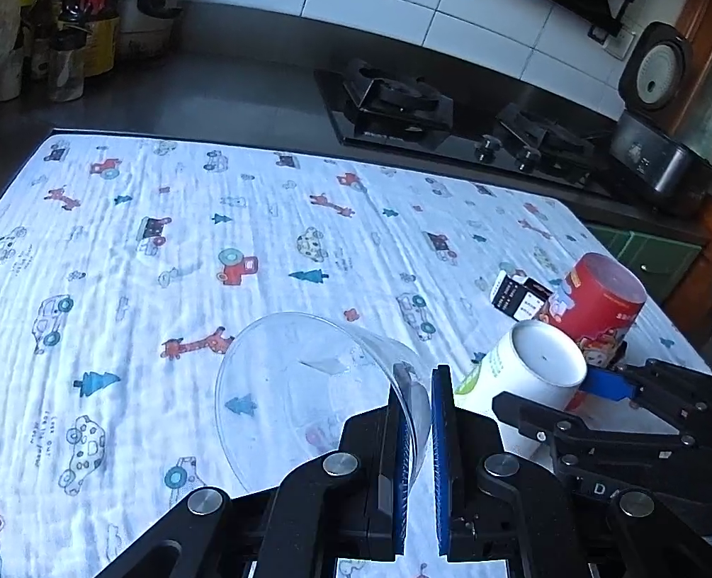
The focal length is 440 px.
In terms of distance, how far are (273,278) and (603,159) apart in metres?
1.123

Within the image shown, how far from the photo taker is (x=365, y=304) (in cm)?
35.1

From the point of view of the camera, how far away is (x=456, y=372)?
31.8 cm

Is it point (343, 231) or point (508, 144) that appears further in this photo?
point (508, 144)

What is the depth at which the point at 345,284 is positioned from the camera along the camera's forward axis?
1.196ft

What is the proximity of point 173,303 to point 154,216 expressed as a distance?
0.113 metres

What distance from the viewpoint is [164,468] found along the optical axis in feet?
0.684

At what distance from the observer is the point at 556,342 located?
23.5 centimetres

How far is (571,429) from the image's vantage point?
17.8 cm

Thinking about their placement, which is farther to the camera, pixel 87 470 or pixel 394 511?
pixel 87 470

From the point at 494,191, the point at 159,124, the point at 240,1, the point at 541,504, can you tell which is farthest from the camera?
the point at 240,1

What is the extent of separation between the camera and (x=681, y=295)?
3.572 ft

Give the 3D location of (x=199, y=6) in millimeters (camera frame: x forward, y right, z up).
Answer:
(806, -387, 631)

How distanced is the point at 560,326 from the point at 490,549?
9.23 inches

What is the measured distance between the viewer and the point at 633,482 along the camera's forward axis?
13.5 centimetres

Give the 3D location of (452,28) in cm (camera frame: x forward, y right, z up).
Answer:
(97.5, 23.2, 68.0)

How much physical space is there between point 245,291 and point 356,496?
268 mm

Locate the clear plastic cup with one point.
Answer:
(307,392)
